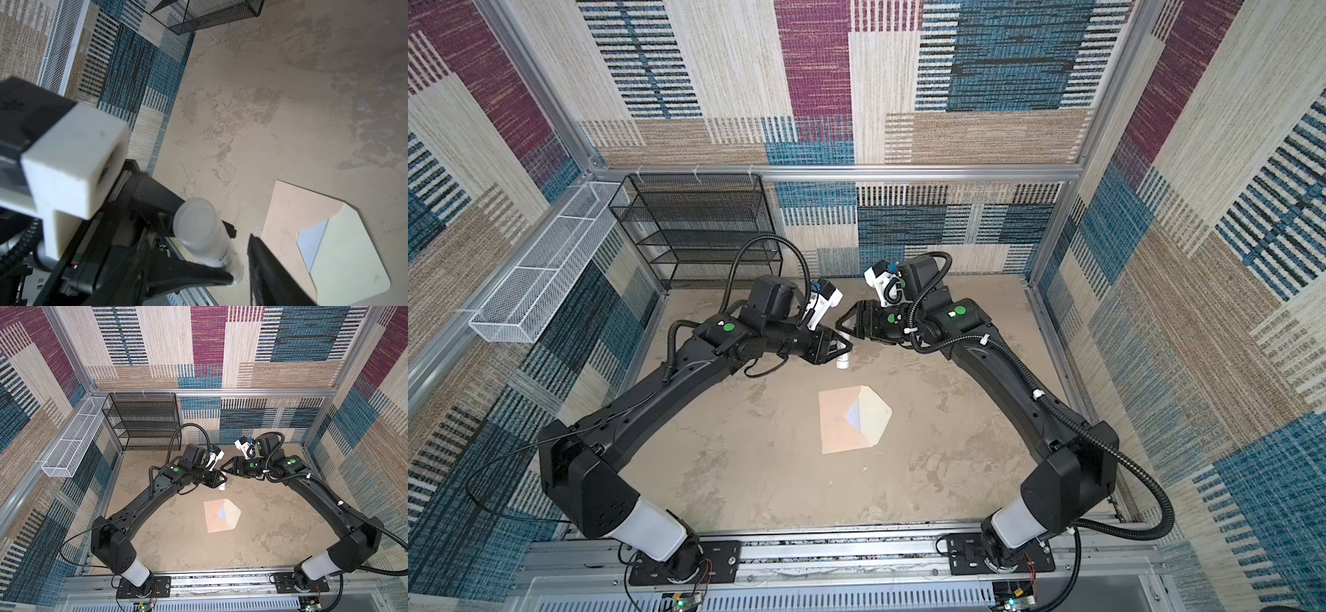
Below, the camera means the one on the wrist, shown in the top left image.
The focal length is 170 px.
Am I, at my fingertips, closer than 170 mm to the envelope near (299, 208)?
no
